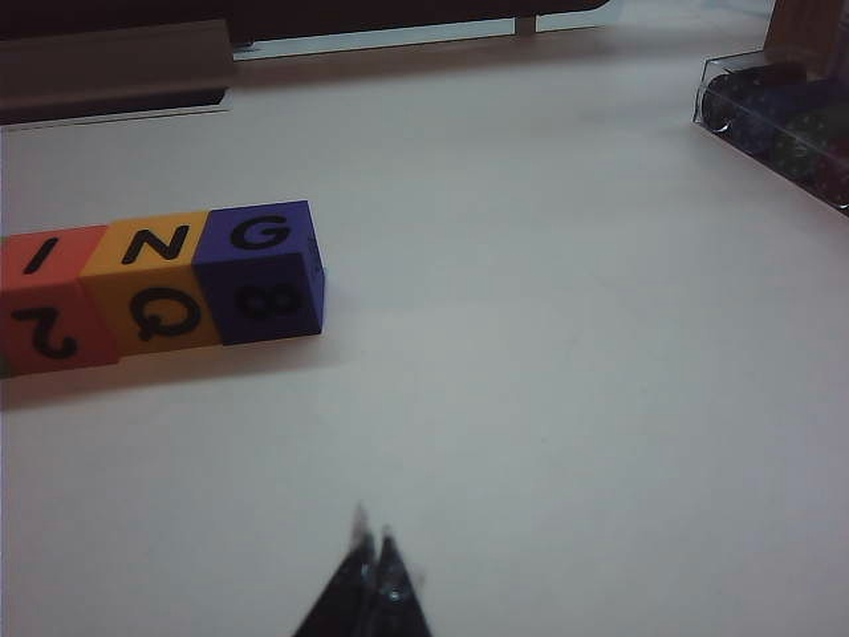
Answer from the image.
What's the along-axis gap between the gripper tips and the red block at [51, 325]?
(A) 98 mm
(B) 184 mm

B

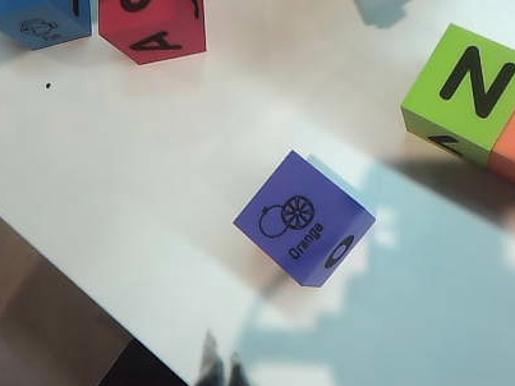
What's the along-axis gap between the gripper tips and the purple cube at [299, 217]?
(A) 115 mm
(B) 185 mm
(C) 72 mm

B

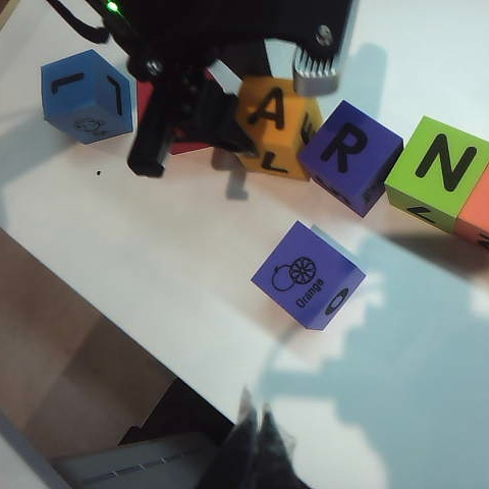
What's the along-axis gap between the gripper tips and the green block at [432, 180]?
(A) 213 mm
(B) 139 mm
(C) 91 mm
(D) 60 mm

A

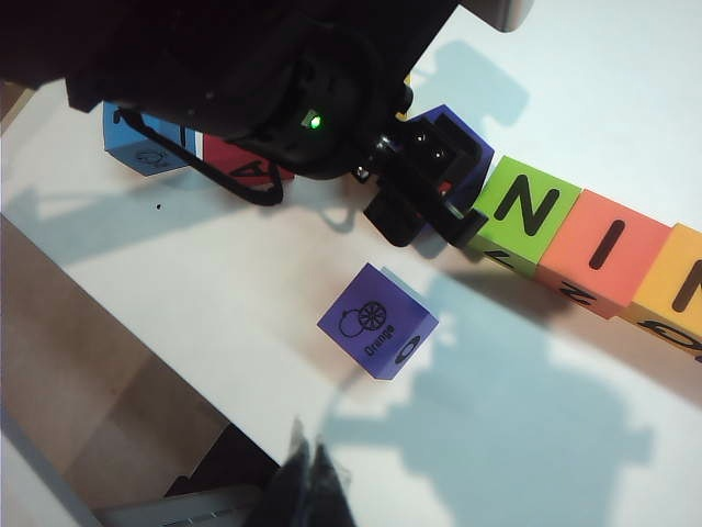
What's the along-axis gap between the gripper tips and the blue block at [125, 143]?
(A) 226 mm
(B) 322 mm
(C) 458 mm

B

